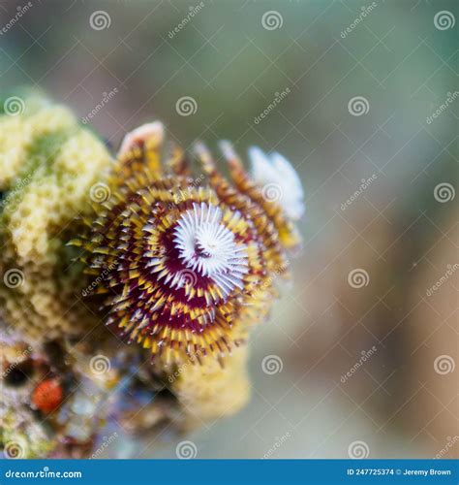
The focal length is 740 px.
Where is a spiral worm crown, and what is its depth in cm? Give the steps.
Pixel: (185, 250)
Edge pixels: (138, 128), (226, 355)
Span in pixels = √((226 − 138)² + (355 − 128)²) = 243 px
Physical span ≈ 1.7 cm
Distance from the camera = focal length × physical span ÷ span in pixels = 740 × 1.7 ÷ 243 = 5.2 cm
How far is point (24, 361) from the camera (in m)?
0.054
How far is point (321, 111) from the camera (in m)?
0.060
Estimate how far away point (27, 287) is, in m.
0.051
